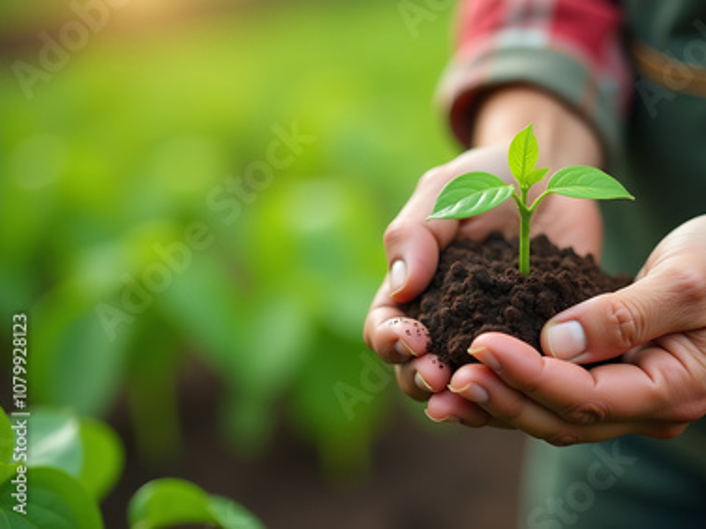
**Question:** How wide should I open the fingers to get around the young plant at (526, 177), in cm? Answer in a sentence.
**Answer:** I'd put it at 7.4 cm.

